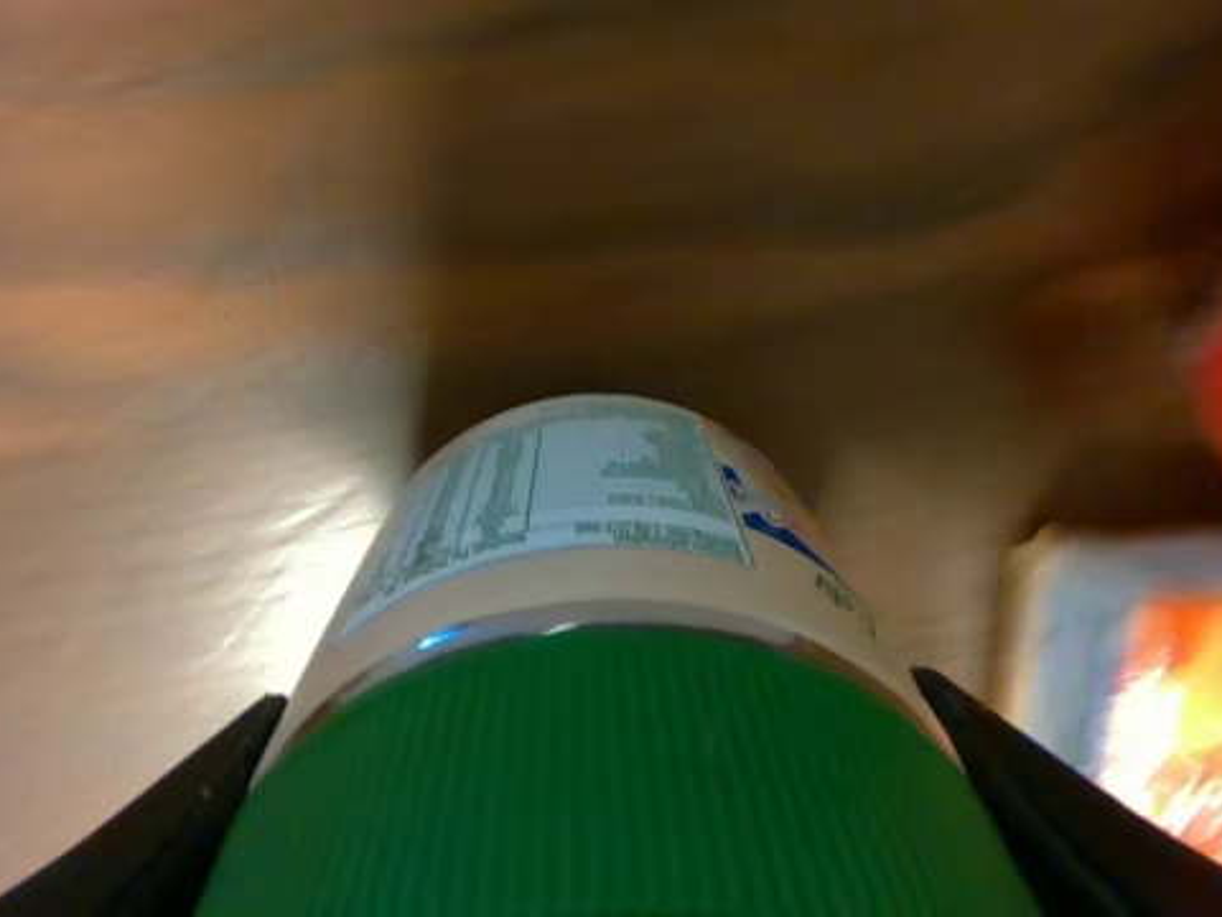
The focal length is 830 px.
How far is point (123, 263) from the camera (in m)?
0.121
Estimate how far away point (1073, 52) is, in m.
0.119
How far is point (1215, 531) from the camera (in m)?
0.138
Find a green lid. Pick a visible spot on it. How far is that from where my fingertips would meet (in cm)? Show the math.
Where the fingertips would meet: pixel (581, 758), depth ≈ 9.5 cm
Green lid: pixel (594, 767), depth ≈ 5.3 cm
Forward = object depth − fingertip depth = 5.3 − 9.5 = -4.2 cm
Right of the fingertips ≈ 0.1 cm
Down from the fingertips ≈ -1.5 cm
Total distance = √(forward² + right² + down²) = √((-4.2)² + 0.1² + (-1.5)²) = 4.5 cm
